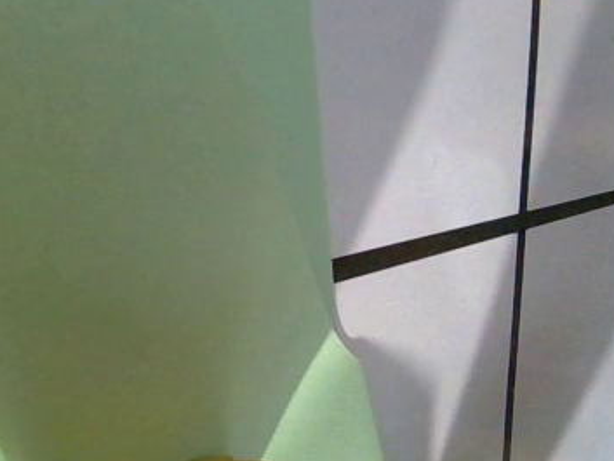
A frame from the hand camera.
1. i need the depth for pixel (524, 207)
~15.7 centimeters
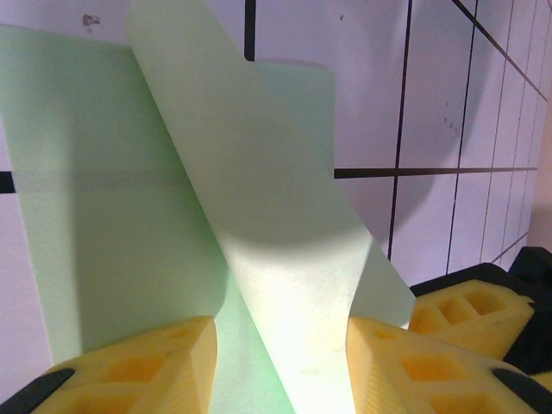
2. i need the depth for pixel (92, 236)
~7.2 centimeters
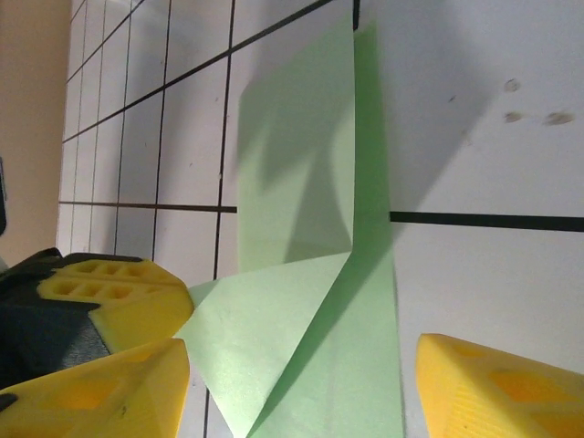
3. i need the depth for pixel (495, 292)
~10.9 centimeters
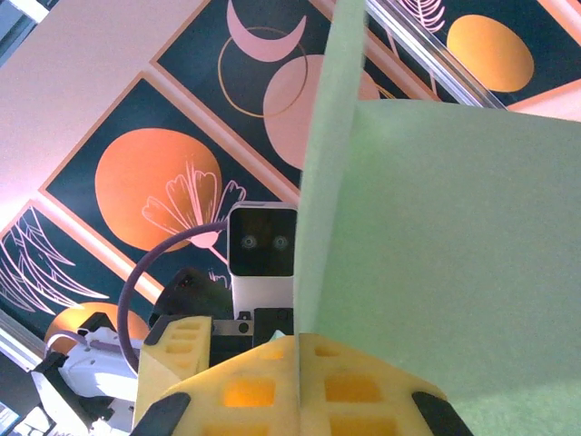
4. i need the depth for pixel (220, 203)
~75.1 centimeters
